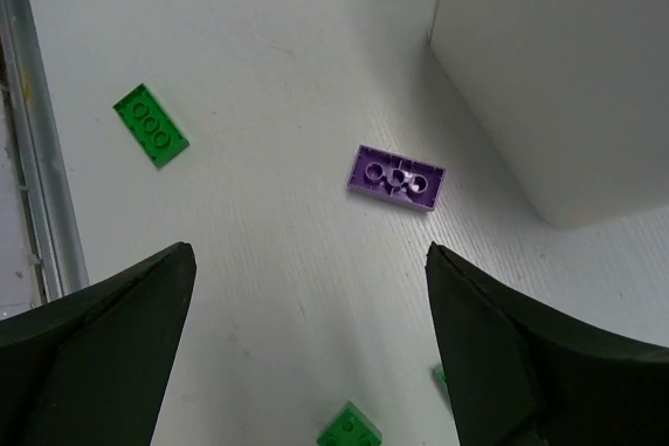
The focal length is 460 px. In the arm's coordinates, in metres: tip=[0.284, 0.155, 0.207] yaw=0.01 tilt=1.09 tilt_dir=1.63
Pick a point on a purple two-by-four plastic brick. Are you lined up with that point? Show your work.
Purple two-by-four plastic brick: pixel (390, 177)
Going straight down, the gripper lands at: (341, 280)
Gap right in the image ≈ 0.036 m
Gap up in the image ≈ 0.073 m
Image right, in the arm's axes = (cos(yaw), sin(yaw)) = (cos(0.01), sin(0.01)) = (1.000, 0.010)
Image up, in the arm's axes = (-sin(yaw), cos(yaw)) = (-0.010, 1.000)
Move = gap right × image right + gap up × image up = 0.036 × (1.000, 0.010) + 0.073 × (-0.010, 1.000) = (0.035, 0.073) m
Goal = tip + move = (0.284, 0.155) + (0.035, 0.073) = (0.319, 0.228) m
Length of the move = √(0.035² + 0.073²) = 0.081 m
Lined up (within 0.02 m)? 0.081 ≥ 0.02, so no
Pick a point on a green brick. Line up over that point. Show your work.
Green brick: pixel (156, 132)
Going straight down, the gripper lands at: (341, 280)
Gap right in the image ≈ -0.148 m
Gap up in the image ≈ 0.113 m
Image right, in the arm's axes = (cos(yaw), sin(yaw)) = (cos(0.01), sin(0.01)) = (1.000, 0.010)
Image up, in the arm's axes = (-sin(yaw), cos(yaw)) = (-0.010, 1.000)
Move = gap right × image right + gap up × image up = -0.148 × (1.000, 0.010) + 0.113 × (-0.010, 1.000) = (-0.149, 0.112) m
Goal = tip + move = (0.284, 0.155) + (-0.149, 0.112) = (0.135, 0.267) m
Length of the move = √((-0.149)² + 0.112²) = 0.186 m
Already lined up (within 0.02 m)? 0.186 ≥ 0.02, so no
